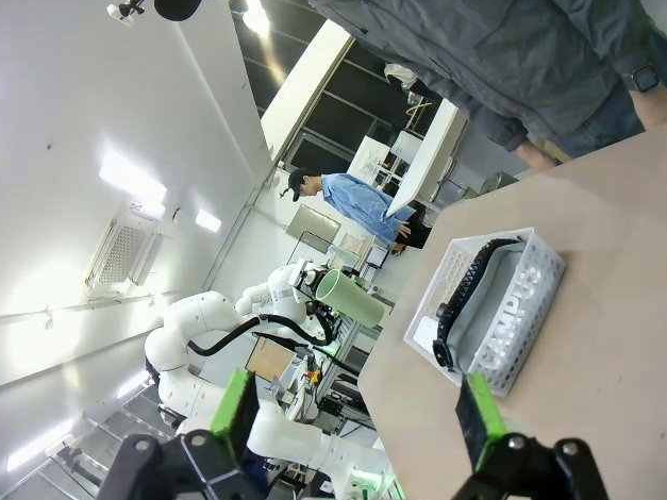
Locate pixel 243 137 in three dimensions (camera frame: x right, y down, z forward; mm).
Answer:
(-985, -1229, 3995)

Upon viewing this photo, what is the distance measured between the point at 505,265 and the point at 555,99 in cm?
29.6

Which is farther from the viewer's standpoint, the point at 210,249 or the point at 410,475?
the point at 210,249

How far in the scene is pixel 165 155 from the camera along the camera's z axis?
2697 mm

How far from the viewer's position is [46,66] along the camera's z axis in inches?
47.92

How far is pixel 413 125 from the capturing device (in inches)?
203.62

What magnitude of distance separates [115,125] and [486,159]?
2861mm

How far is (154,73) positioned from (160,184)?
0.97 meters

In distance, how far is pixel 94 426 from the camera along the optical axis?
10.197 ft

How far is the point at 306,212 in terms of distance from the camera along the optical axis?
516.2cm

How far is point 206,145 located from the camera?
328.6cm

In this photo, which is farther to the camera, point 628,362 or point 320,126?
point 320,126

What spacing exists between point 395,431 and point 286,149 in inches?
193.47

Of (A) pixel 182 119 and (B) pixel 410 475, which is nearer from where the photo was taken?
(B) pixel 410 475

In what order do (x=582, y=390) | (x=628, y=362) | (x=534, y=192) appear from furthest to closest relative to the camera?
(x=534, y=192) → (x=582, y=390) → (x=628, y=362)

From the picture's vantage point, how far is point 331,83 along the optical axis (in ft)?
16.61

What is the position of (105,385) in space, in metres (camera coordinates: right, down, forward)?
(-2.351, 1.382, 3.294)

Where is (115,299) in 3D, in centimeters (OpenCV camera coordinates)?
(-184.8, 40.9, 287.2)

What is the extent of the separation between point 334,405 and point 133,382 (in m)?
2.98

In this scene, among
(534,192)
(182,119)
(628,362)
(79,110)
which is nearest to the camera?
(628,362)

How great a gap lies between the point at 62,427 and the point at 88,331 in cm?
108.2

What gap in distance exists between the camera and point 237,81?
313.1 centimetres

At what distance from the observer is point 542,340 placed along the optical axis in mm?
415
